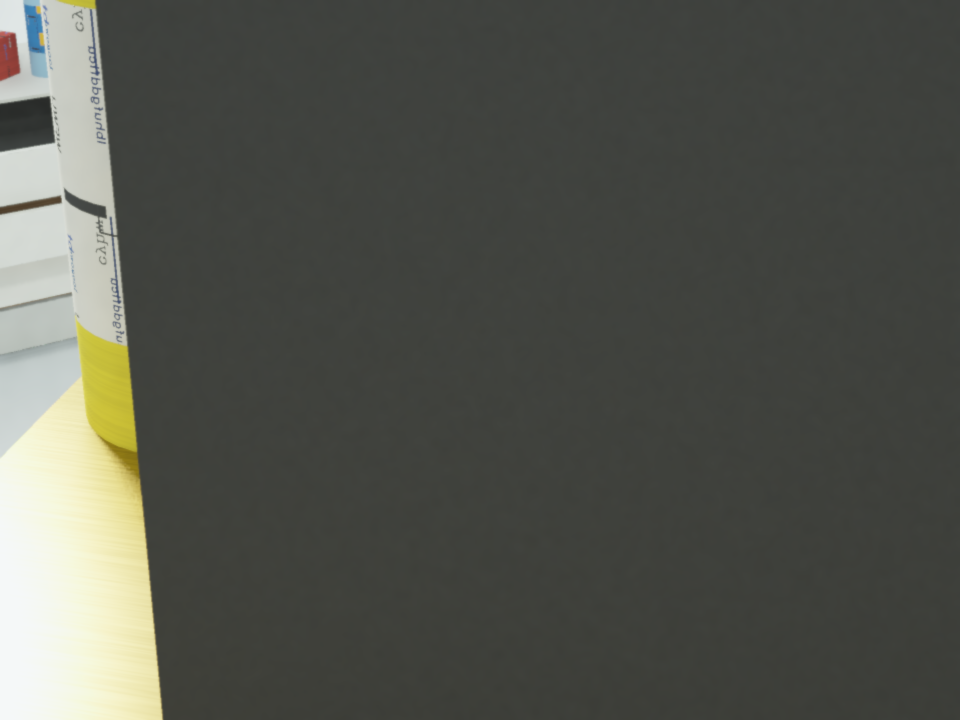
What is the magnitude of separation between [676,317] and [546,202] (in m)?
0.034

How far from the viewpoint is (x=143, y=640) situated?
42.4 centimetres

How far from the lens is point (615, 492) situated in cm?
32.1

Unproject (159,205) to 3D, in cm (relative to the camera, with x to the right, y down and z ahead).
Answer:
(-6.6, -3.2, 31.4)

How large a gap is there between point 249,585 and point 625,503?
0.093 meters

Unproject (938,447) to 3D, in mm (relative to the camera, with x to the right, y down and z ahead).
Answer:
(90, 17, 300)

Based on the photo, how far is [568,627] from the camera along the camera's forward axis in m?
0.339

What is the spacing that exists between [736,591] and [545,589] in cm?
4.2

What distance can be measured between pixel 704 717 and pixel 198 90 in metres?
0.175

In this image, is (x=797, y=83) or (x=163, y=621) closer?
(x=797, y=83)

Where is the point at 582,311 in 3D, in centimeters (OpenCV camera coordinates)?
(2.0, -1.0, 30.4)

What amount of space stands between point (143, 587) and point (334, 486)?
0.135 m

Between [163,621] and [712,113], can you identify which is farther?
[163,621]

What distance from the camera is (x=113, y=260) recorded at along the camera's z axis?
484mm

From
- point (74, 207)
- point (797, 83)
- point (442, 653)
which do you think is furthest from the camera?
point (74, 207)

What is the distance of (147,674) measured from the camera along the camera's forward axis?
1.350ft

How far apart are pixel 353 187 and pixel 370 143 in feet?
0.033

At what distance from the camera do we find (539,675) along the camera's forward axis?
346 mm

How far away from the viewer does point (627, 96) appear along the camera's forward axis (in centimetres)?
28.2

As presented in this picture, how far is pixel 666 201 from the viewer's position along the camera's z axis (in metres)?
0.290

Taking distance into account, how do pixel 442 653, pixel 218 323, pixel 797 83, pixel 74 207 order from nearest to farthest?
pixel 797 83, pixel 218 323, pixel 442 653, pixel 74 207

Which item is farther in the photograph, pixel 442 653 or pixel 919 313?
pixel 442 653

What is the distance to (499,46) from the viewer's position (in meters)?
0.283
